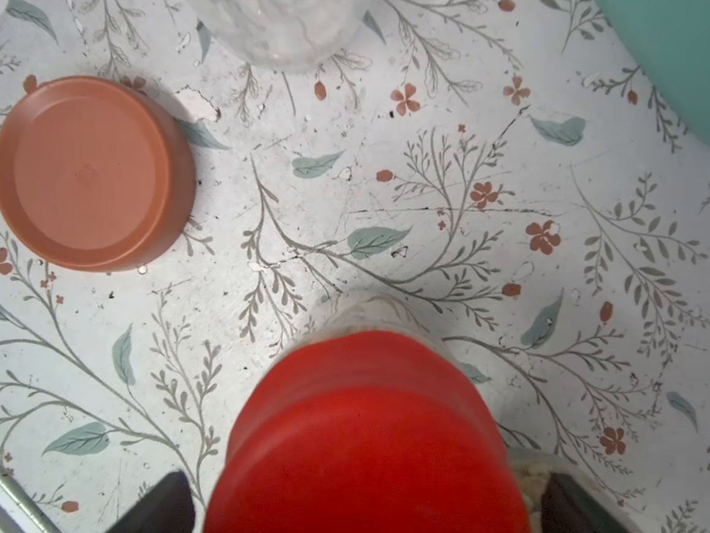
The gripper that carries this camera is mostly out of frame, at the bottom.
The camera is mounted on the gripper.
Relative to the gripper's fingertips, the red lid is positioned 0.2 cm to the left, 2.2 cm up and 1.2 cm back.
